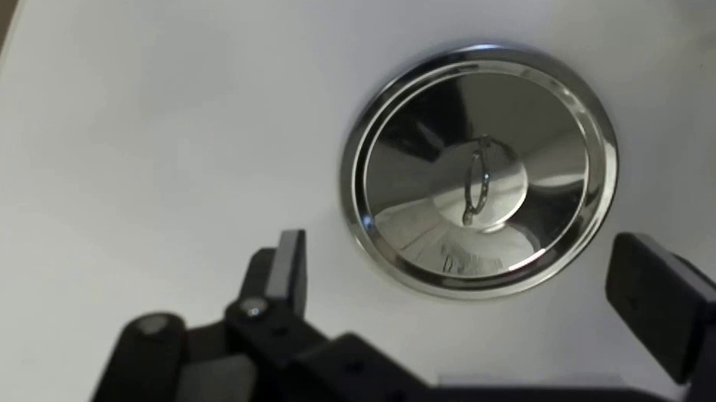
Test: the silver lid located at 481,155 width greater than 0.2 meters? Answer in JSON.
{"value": false}
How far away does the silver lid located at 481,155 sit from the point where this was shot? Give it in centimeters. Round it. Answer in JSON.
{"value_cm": 20}
